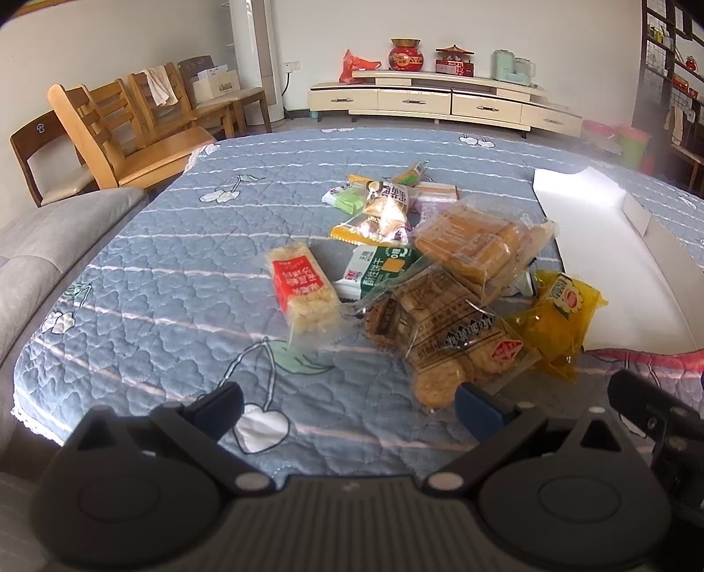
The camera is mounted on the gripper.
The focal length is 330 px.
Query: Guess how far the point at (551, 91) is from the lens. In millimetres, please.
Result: 1857 mm.
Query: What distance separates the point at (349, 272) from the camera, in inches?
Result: 10 in.
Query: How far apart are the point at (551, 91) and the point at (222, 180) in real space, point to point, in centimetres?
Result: 277 cm.
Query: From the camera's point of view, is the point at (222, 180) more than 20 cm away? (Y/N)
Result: Y.
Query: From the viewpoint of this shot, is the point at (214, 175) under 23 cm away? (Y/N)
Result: N.
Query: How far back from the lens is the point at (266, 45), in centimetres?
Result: 210 cm.
